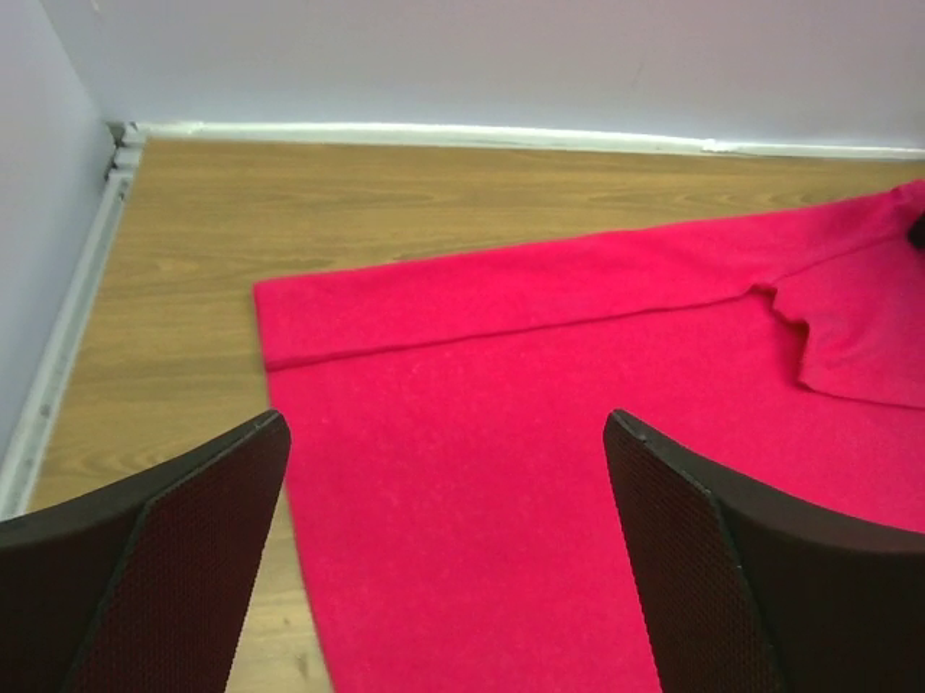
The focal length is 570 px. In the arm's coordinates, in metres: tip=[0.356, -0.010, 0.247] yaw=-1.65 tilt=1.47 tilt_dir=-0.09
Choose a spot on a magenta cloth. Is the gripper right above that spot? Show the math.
Magenta cloth: pixel (444, 389)
Spot straight below the gripper: (418, 595)
Error right in the picture: about 0.013 m
Error up in the picture: about 0.139 m
Picture right, in the arm's axes = (cos(yaw), sin(yaw)) = (cos(-1.65), sin(-1.65)) = (-0.079, -0.997)
Picture up, in the arm's axes = (-sin(yaw), cos(yaw)) = (0.997, -0.079)
Move = error right * picture right + error up * picture up = 0.013 * (-0.079, -0.997) + 0.139 * (0.997, -0.079) = (0.138, -0.024) m
New position = tip + move = (0.356, -0.010) + (0.138, -0.024) = (0.494, -0.034) m
Distance to move = sqrt(0.138^2 + (-0.024)^2) = 0.140 m
Lined up (within 0.02 m)? 0.140 >= 0.02, so no
